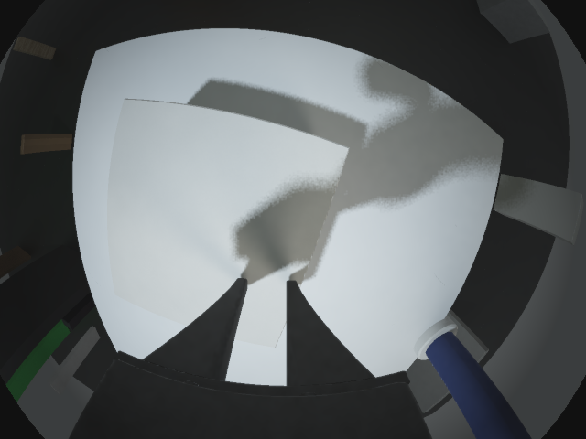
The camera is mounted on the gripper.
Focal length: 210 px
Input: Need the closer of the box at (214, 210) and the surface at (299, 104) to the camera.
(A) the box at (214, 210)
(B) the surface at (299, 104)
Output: (A) the box at (214, 210)
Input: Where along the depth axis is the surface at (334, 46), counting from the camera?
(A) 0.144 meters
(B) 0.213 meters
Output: (A) 0.144 meters
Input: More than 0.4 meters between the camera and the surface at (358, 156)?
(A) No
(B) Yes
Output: (A) No
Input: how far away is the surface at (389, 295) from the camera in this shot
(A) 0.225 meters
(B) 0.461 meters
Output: (A) 0.225 meters
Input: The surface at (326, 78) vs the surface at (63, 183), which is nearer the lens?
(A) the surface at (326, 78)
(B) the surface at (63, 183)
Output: (A) the surface at (326, 78)
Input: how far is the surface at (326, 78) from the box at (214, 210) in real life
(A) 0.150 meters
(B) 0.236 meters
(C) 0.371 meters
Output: (A) 0.150 meters
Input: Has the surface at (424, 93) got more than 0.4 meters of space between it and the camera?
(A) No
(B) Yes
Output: (A) No
